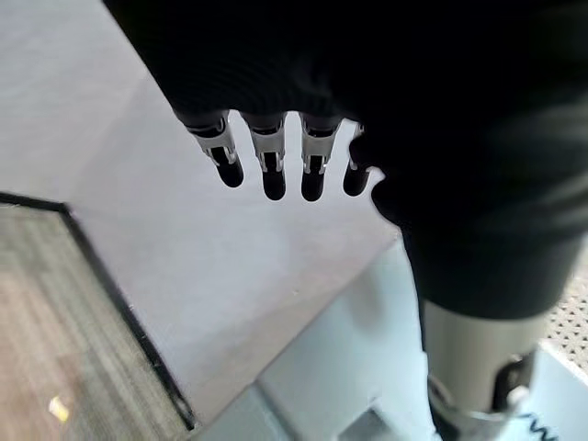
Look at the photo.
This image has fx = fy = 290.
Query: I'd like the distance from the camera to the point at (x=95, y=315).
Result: Around 860 millimetres.
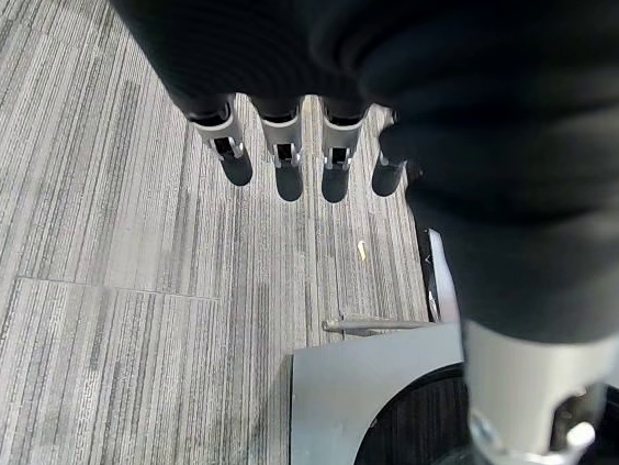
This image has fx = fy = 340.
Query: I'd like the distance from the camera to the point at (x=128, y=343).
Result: Around 571 millimetres.
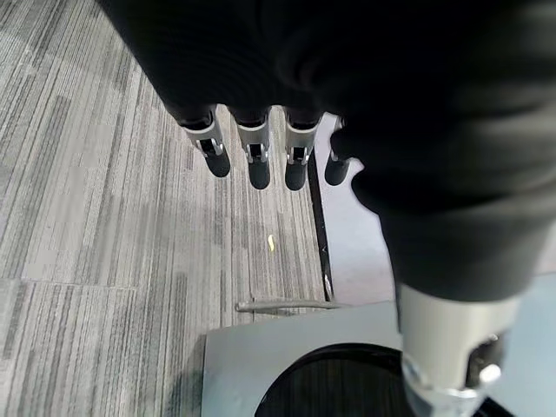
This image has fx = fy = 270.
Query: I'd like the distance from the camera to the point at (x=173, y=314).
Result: Around 634 millimetres.
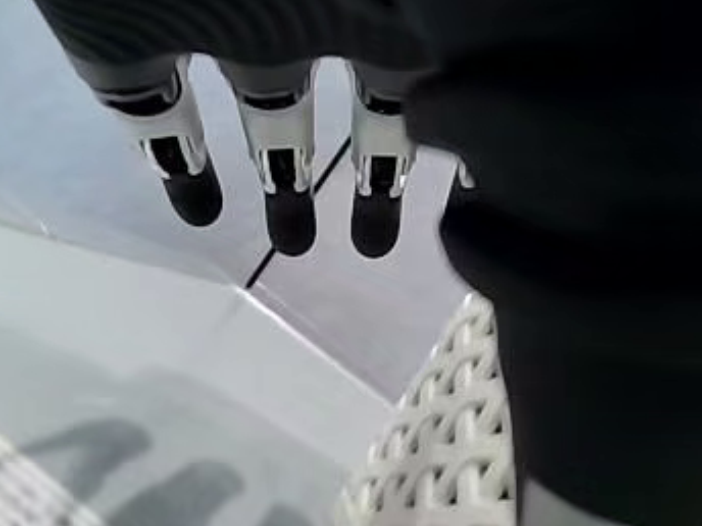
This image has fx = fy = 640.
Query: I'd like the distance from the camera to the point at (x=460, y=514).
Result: Around 124 millimetres.
